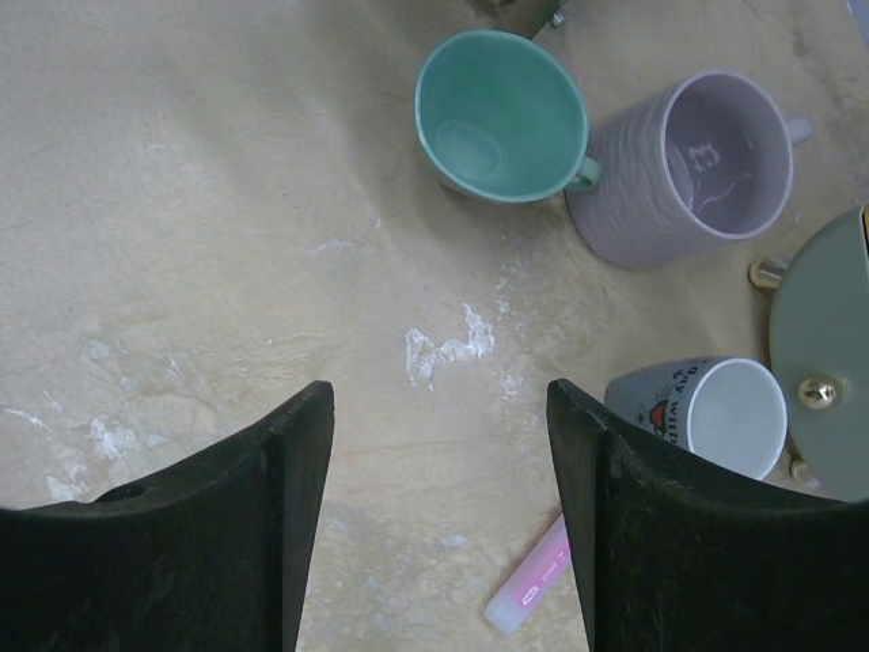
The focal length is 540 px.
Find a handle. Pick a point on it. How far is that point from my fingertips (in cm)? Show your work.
Where the fingertips would meet: at (439, 390), depth ~ 15.0 cm
Handle: at (587, 179), depth ~ 30.3 cm
Ahead = object depth - fingertip depth = 30.3 - 15.0 = 15.3 cm
Right of the fingertips ~ 8.3 cm
Down from the fingertips ~ -10.3 cm
Distance = sqrt(ahead**2 + right**2 + down**2) = sqrt(15.3**2 + 8.3**2 + (-10.3)**2) = 20.2 cm
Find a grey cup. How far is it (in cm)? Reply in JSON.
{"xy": [695, 159], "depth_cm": 34.5}
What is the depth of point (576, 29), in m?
0.350
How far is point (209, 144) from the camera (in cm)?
28.1
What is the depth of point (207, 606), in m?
0.071
